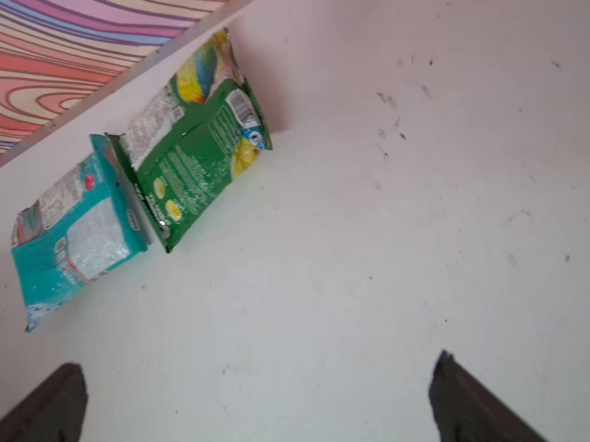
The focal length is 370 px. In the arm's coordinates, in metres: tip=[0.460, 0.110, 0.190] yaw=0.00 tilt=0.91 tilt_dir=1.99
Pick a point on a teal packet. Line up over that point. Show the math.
Teal packet: pixel (75, 238)
Where the gripper would land: (381, 342)
Error right in the image: about -0.270 m
Error up in the image: about 0.079 m
Image right, in the arm's axes = (cos(yaw), sin(yaw)) = (cos(0.00), sin(0.00)) = (1.000, 0.000)
Image up, in the arm's axes = (-sin(yaw), cos(yaw)) = (0.000, 1.000)
Move = error right * image right + error up * image up = -0.270 * (1.000, 0.000) + 0.079 * (0.000, 1.000) = (-0.270, 0.079) m
Goal = tip + move = (0.460, 0.110) + (-0.270, 0.079) = (0.190, 0.189) m
Length of the move = sqrt((-0.270)^2 + 0.079^2) = 0.281 m
Lined up before the move (within 0.02 m)? 0.281 >= 0.02, so no
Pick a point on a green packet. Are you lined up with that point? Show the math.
Green packet: pixel (197, 151)
Where the gripper would land: (381, 342)
Error right in the image: about -0.127 m
Error up in the image: about 0.135 m
Image right, in the arm's axes = (cos(yaw), sin(yaw)) = (cos(0.00), sin(0.00)) = (1.000, 0.000)
Image up, in the arm's axes = (-sin(yaw), cos(yaw)) = (0.000, 1.000)
Move = error right * image right + error up * image up = -0.127 * (1.000, 0.000) + 0.135 * (0.000, 1.000) = (-0.127, 0.135) m
Goal = tip + move = (0.460, 0.110) + (-0.127, 0.135) = (0.333, 0.245) m
Length of the move = sqrt((-0.127)^2 + 0.135^2) = 0.185 m
Lined up (within 0.02 m)? 0.185 >= 0.02, so no
